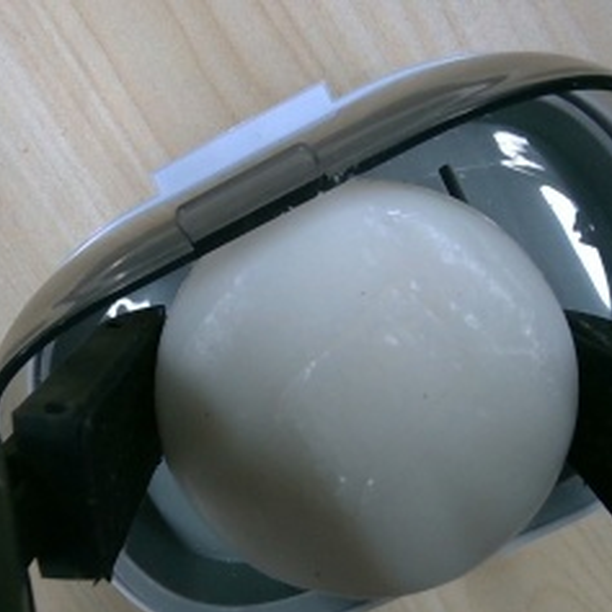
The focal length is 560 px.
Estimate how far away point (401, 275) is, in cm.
7.5
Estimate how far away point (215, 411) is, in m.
0.079
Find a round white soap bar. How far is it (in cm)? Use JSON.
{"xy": [367, 357], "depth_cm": 7.5}
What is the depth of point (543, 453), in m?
0.081
